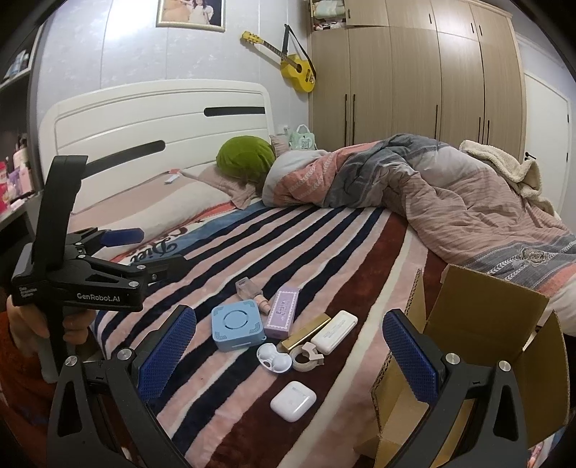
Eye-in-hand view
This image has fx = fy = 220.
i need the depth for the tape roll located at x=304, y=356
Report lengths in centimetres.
Approximately 29.4 centimetres.
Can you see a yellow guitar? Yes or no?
Yes.
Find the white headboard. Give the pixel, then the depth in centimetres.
x=154, y=123, 78.5 centimetres
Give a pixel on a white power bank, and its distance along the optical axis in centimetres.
x=334, y=331, 31.4 centimetres
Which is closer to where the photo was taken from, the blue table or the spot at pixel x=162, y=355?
Blue table not visible.
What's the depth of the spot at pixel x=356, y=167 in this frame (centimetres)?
Approximately 68.2 centimetres.
